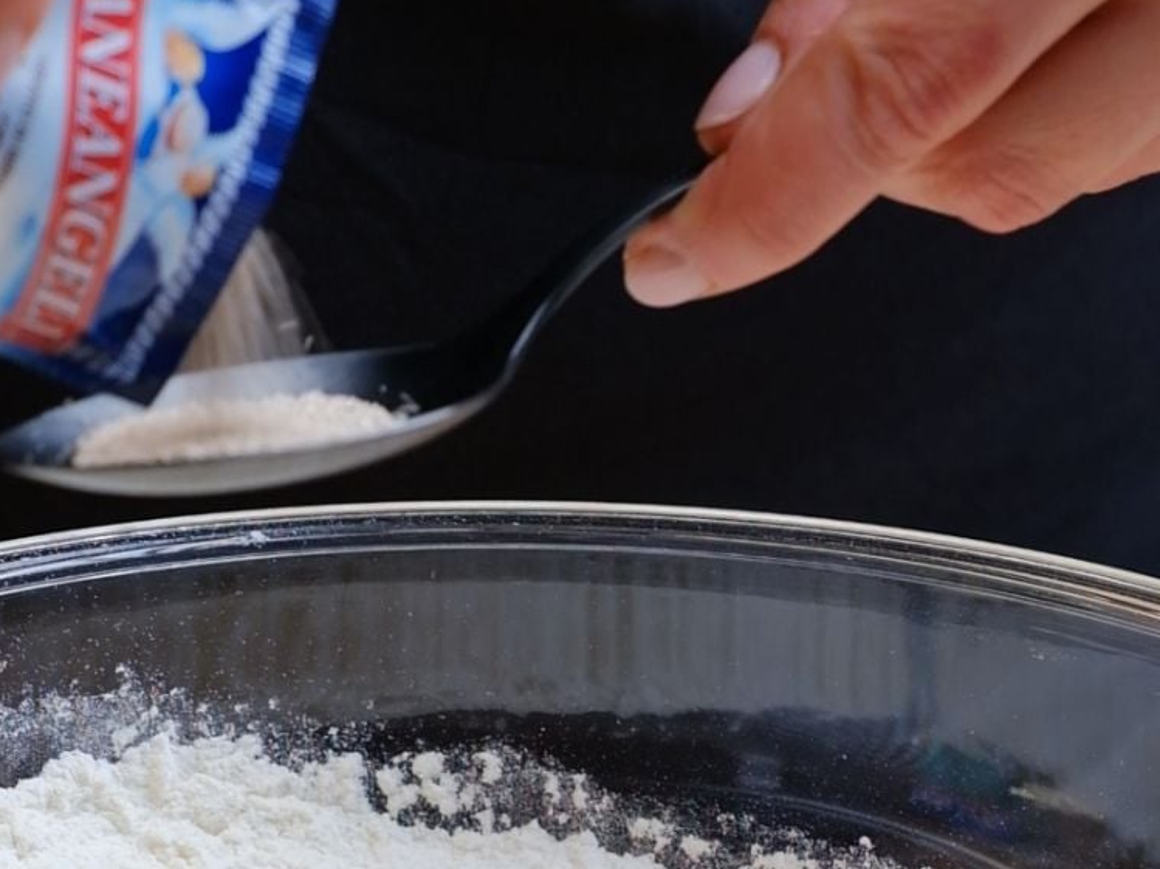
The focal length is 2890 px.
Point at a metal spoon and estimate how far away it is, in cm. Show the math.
Location: (358, 370)
Opposite edges: (24, 476), (686, 191)
Size in pixels = √((686 - 24)² + (476 - 191)²) = 721 px
Actual size ≈ 10.8 cm
Distance = focal length · actual size / size in pixels = 2890 · 10.8 / 721 = 43.3 cm
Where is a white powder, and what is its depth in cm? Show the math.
Location: (229, 429)
Opposite edges: (78, 445), (391, 411)
Size in pixels = √((391 - 78)² + (445 - 411)²) = 315 px
Actual size ≈ 4.4 cm
Distance = focal length · actual size / size in pixels = 2890 · 4.4 / 315 = 40.4 cm
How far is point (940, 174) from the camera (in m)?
0.432
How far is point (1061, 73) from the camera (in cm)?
41.4
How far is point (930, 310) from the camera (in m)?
0.562
